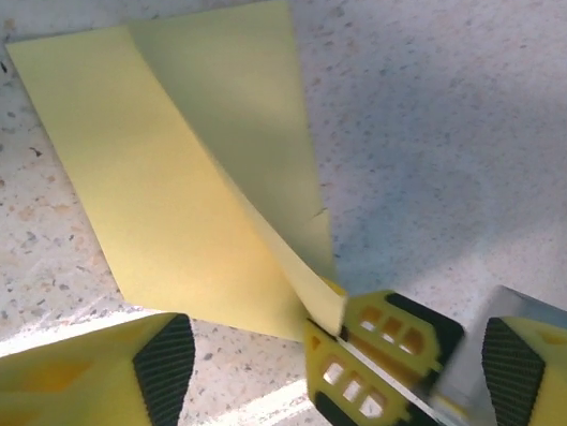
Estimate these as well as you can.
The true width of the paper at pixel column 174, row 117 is 9.4 centimeters.
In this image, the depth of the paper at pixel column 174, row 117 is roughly 14.8 centimeters.
